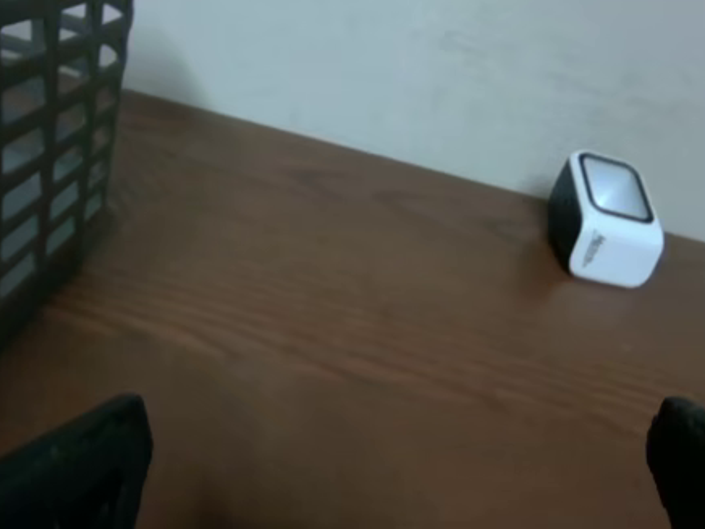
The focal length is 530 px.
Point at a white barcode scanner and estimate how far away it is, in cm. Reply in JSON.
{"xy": [603, 222], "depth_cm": 47.3}
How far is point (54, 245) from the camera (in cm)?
27.6
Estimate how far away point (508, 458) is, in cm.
30.3
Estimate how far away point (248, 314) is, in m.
0.34
